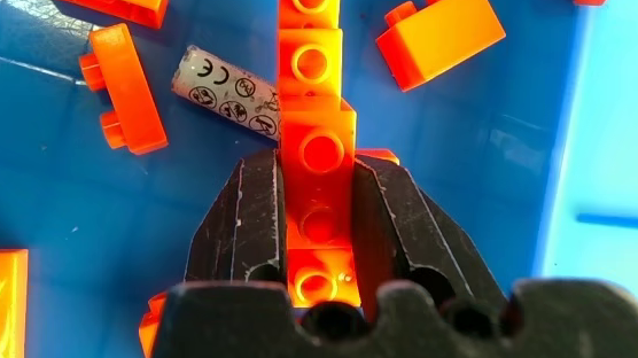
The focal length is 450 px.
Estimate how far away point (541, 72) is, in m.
0.146
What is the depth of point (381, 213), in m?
0.080
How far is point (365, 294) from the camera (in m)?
0.089
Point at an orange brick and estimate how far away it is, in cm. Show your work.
Pixel: (427, 41)
Edge pixels: (385, 58), (489, 3)
Size in pixels = √((489 - 385)² + (58 - 3)²) = 118 px
Physical size ≈ 3.5 cm
Distance = focal length · physical size / size in pixels = 450 · 3.5 / 118 = 13.3 cm
